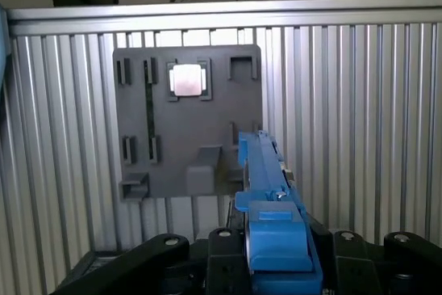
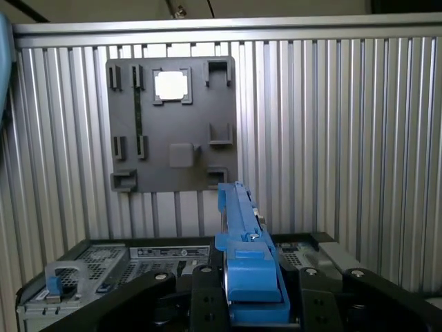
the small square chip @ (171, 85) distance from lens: 430 mm
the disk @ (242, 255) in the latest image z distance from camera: 119 mm
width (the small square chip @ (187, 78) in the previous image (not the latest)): 50 mm
